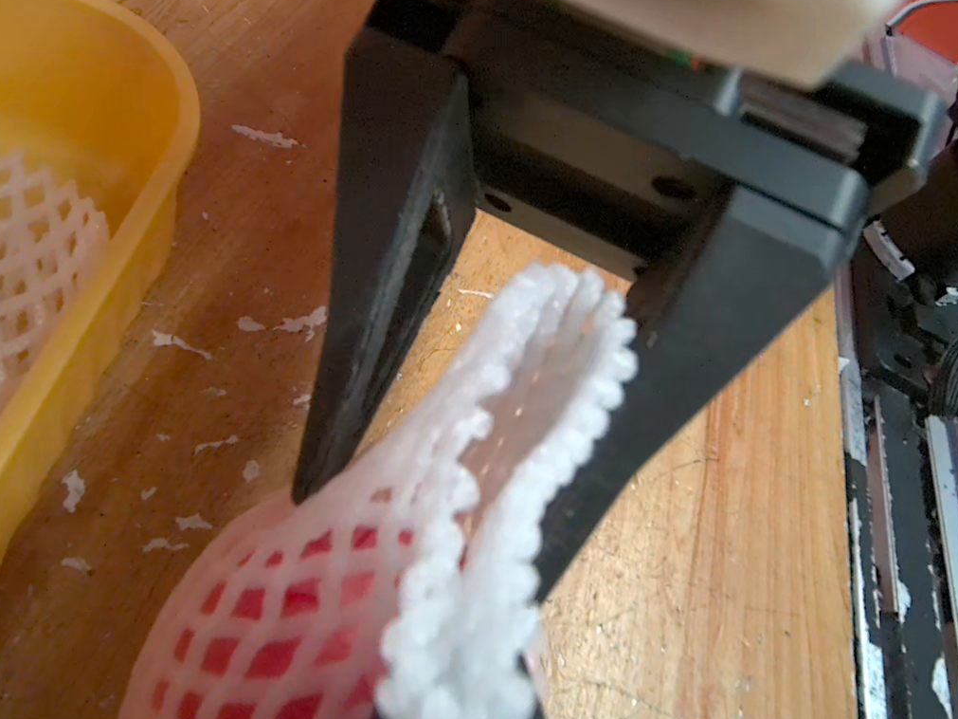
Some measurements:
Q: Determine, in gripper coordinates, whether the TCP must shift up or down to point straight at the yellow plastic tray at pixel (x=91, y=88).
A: Up.
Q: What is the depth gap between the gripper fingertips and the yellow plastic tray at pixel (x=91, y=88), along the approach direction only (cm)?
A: About 16.6 cm.
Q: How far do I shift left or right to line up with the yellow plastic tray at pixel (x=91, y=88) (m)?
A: 0.128 m left.
